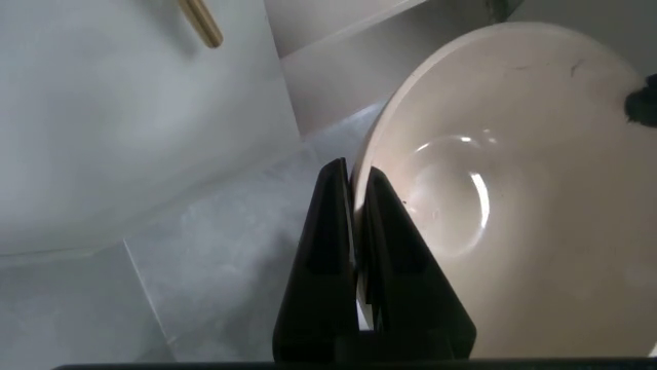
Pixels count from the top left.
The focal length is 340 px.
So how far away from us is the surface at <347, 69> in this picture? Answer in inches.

About 24.8 in from the camera.

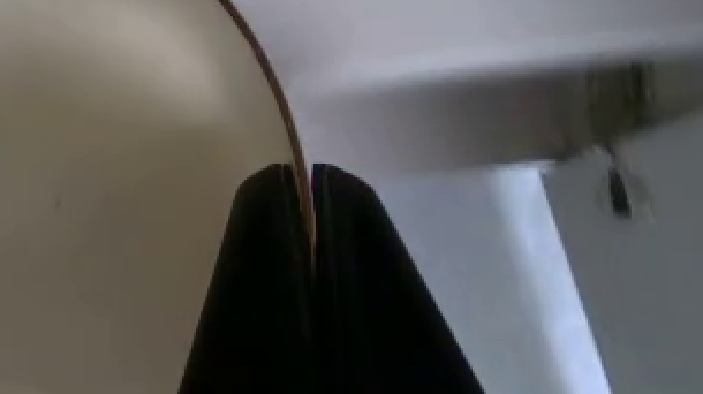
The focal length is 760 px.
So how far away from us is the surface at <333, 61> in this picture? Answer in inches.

About 8.9 in from the camera.

